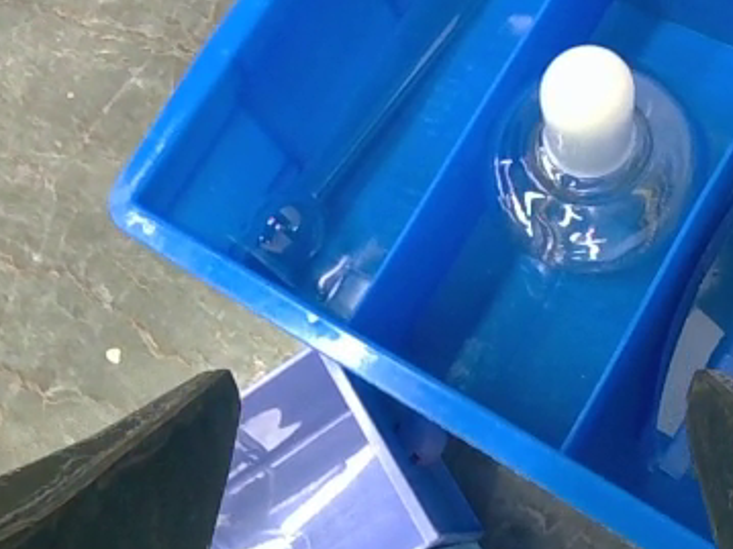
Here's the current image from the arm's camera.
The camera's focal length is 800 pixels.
Estimate the camera's range to the white-stoppered flask seen at (593, 164). Answer in centimetres. No need to be exact. Use a full sentence.
The camera depth at the white-stoppered flask seen at (593, 164) is 24 cm.

How far back from the lens is point (435, 86)? Answer in centimetres. No need to be exact. Use a full sentence.
The camera's distance to point (435, 86) comes out to 35 cm.

What's the distance from my viewpoint to point (388, 3)? Answer in centimetres. No need to be exact. Use a full sentence.
As far as I can tell, point (388, 3) is 34 cm from the camera.

Please give distance of point (446, 117) from point (156, 323). Answer in centimetres. No need to be exact. Use a full sentence.
The distance separating point (446, 117) and point (156, 323) is roughly 16 cm.

Is the camera closer to point (705, 98) than to point (223, 7)? Answer yes or no.
yes

Distance of point (156, 323) from the lens? Answer in centimetres. No need to be exact. Use a full sentence.
The z-distance from the camera to point (156, 323) is 36 cm.

Camera distance of point (284, 378)? Answer in centimetres. No need to be exact. Use a full sentence.
The camera is separated from point (284, 378) by 27 cm.

